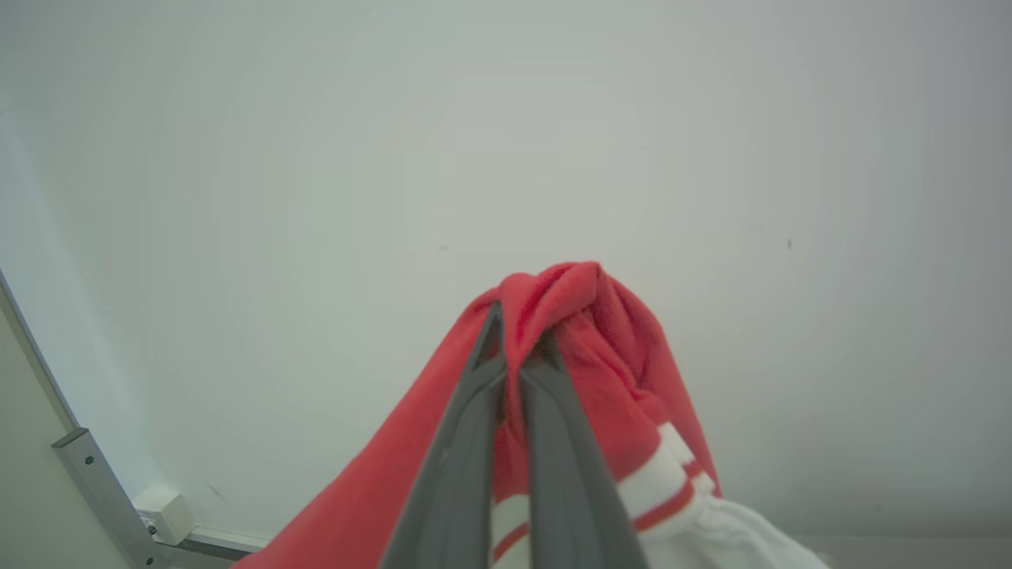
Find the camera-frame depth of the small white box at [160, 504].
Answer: 67.2 cm
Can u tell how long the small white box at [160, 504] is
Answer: 11.8 cm
